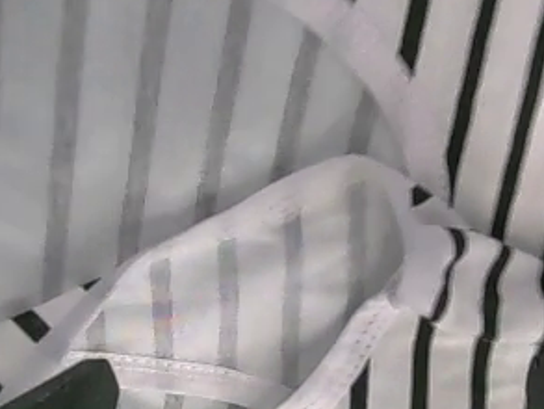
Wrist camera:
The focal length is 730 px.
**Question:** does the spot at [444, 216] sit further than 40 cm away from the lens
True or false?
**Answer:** False

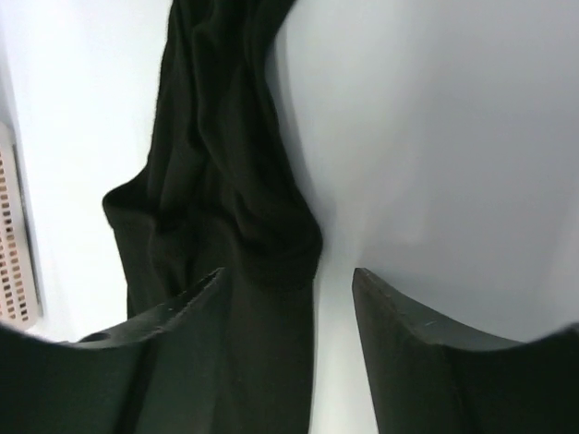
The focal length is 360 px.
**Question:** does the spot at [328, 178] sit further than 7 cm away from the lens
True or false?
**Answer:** True

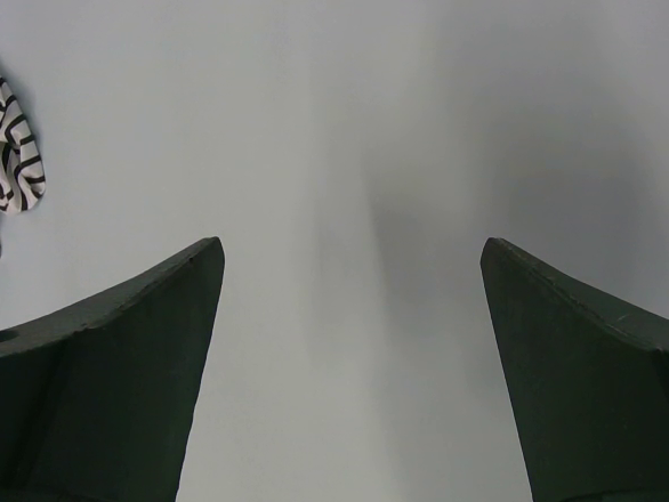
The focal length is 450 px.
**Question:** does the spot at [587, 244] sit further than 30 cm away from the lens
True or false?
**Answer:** False

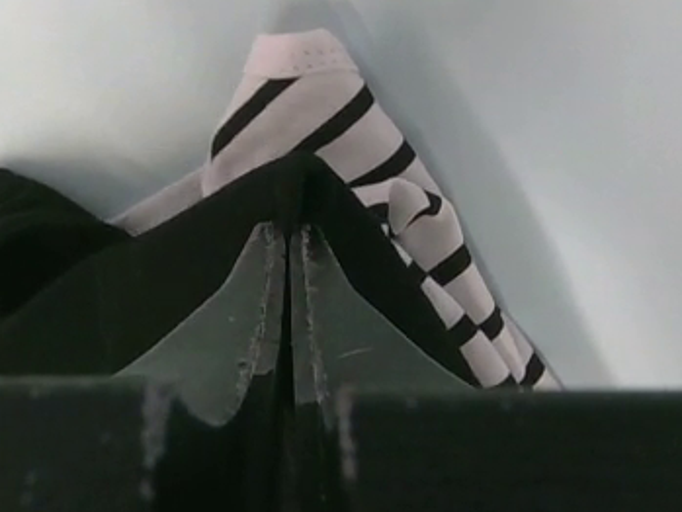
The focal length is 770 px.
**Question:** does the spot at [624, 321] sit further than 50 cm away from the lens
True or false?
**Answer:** False

